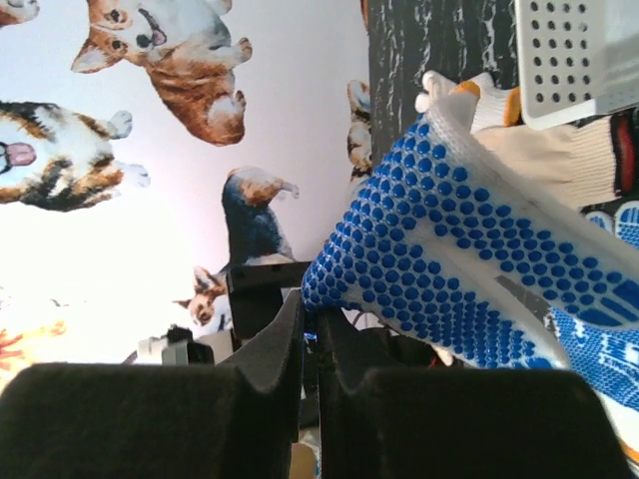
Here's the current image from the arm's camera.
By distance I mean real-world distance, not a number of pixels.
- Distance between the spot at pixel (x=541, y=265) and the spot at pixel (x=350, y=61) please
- approx 89.4 cm
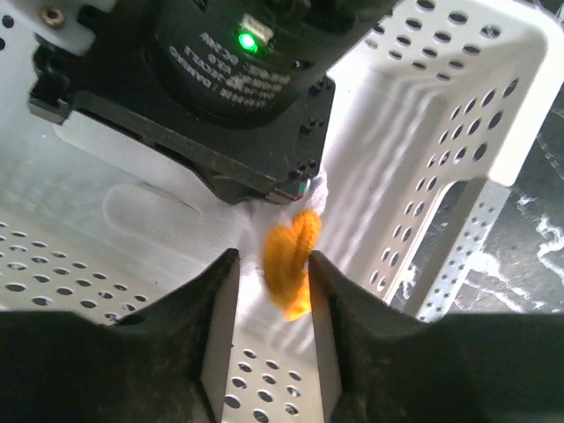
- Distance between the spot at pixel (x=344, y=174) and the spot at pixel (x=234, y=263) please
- approx 11.4 cm
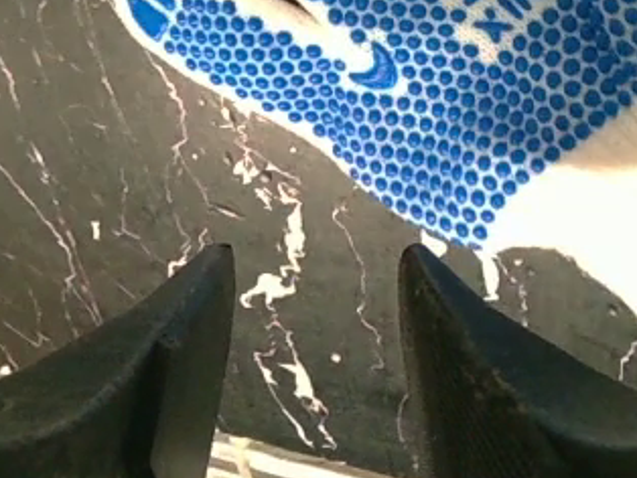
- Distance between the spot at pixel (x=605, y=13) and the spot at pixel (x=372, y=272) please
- approx 10.2 cm
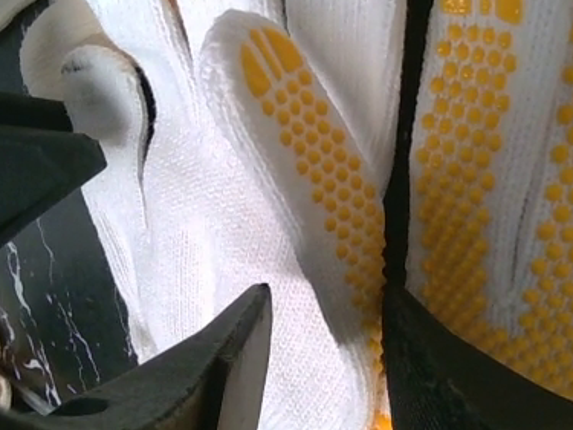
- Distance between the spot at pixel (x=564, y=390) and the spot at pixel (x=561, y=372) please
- approx 0.4 cm
